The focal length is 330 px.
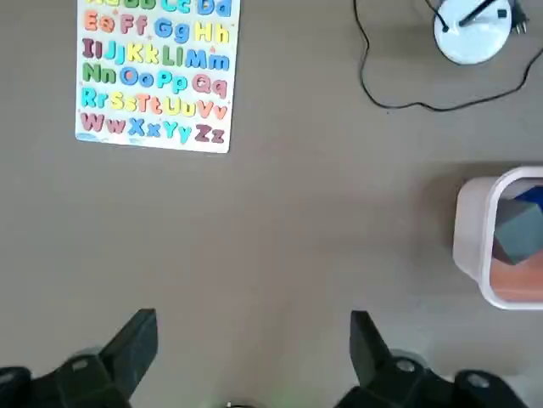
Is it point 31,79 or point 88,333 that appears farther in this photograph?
point 88,333

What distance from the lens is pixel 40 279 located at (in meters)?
0.687

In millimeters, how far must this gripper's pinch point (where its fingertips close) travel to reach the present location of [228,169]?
520

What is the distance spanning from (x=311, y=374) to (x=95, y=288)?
501 millimetres

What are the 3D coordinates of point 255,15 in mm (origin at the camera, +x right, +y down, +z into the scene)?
(-32, -360, 611)

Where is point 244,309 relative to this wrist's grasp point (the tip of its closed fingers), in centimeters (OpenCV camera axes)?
(-5.2, 16.3, 54.1)

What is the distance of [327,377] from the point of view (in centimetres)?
72.1

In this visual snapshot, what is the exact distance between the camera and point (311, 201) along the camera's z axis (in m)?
0.663

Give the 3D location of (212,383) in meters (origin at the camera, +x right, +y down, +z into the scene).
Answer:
(-0.134, 0.387, 0.724)

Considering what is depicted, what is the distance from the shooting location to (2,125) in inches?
25.19

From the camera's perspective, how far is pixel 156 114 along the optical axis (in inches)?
25.03

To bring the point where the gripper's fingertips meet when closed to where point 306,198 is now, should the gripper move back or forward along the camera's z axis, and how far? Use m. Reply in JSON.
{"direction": "forward", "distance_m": 0.507}

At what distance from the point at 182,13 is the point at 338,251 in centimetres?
54.8

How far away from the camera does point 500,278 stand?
617mm

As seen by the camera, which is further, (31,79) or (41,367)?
(41,367)

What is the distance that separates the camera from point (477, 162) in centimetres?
65.1

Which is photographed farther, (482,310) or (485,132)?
(482,310)

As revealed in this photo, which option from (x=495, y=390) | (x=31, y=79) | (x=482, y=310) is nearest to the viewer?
(x=495, y=390)

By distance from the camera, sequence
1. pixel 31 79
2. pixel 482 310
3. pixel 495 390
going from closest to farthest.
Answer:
1. pixel 495 390
2. pixel 31 79
3. pixel 482 310

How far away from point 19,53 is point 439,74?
801 mm

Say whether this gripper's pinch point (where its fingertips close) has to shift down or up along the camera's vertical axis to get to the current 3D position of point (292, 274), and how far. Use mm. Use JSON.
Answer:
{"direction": "down", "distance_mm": 85}

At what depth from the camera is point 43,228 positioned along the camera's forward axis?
67.1cm

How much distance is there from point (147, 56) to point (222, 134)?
203 mm

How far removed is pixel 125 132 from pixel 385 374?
66.6 centimetres

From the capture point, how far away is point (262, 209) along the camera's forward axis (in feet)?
2.184

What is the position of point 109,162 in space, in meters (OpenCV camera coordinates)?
(-0.324, -0.091, 0.651)

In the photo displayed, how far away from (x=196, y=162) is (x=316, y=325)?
0.421m
